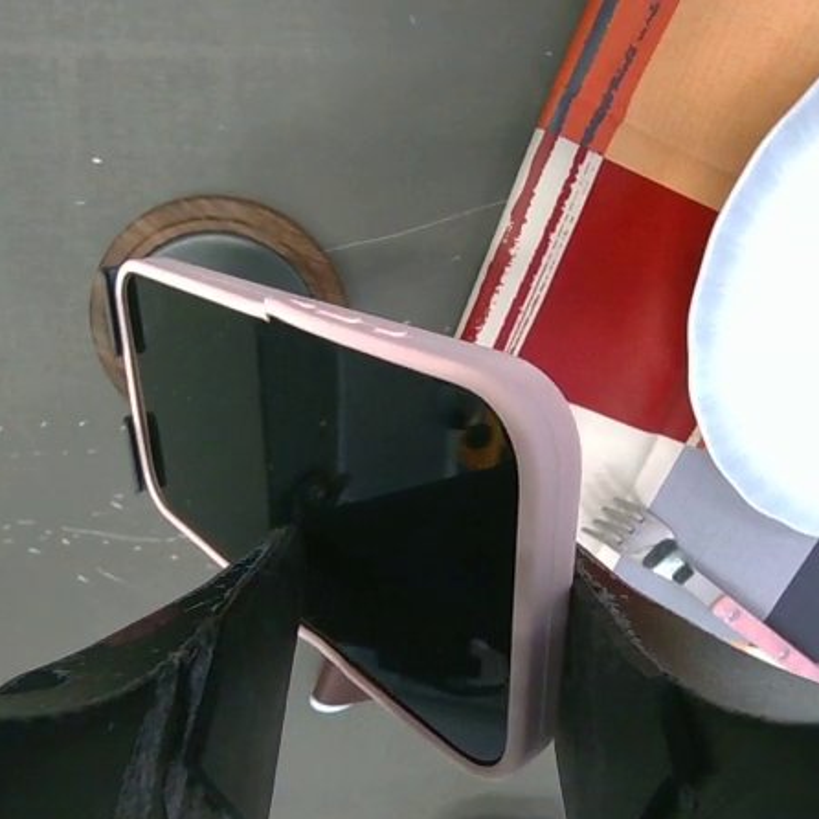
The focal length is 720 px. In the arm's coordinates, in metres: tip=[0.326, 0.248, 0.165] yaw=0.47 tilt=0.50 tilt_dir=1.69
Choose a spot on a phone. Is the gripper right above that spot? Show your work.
Phone: at (419, 450)
Spot straight below the gripper: (418, 544)
Offset right in the image ≈ -0.003 m
Offset up in the image ≈ 0.031 m
Image right, in the arm's axes = (cos(yaw), sin(yaw)) = (cos(0.47), sin(0.47)) = (0.892, 0.453)
Image up, in the arm's axes = (-sin(yaw), cos(yaw)) = (-0.453, 0.892)
Move = offset right × image right + offset up × image up = -0.003 × (0.892, 0.453) + 0.031 × (-0.453, 0.892) = (-0.017, 0.026) m
Target = tip + move = (0.326, 0.248) + (-0.017, 0.026) = (0.309, 0.274) m
Distance to move = √((-0.017)² + 0.026²) = 0.031 m
Lined up (within 0.02 m)? 0.031 ≥ 0.02, so no
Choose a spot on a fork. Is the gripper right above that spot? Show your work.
Fork: at (630, 527)
Spot straight below the gripper: (418, 544)
Offset right in the image ≈ 0.124 m
Offset up in the image ≈ -0.090 m (as if seen from straight overhead; perspective puts the point's pixel above the landing spot)
Image right, in the arm's axes = (cos(yaw), sin(yaw)) = (cos(0.47), sin(0.47)) = (0.892, 0.453)
Image up, in the arm's axes = (-sin(yaw), cos(yaw)) = (-0.453, 0.892)
Move = offset right × image right + offset up × image up = 0.124 × (0.892, 0.453) + (-0.090) × (-0.453, 0.892) = (0.151, -0.024) m
Target = tip + move = (0.326, 0.248) + (0.151, -0.024) = (0.477, 0.224) m
Distance to move = √(0.151² + (-0.024)²) = 0.153 m
Lined up (within 0.02 m)? 0.153 ≥ 0.02, so no
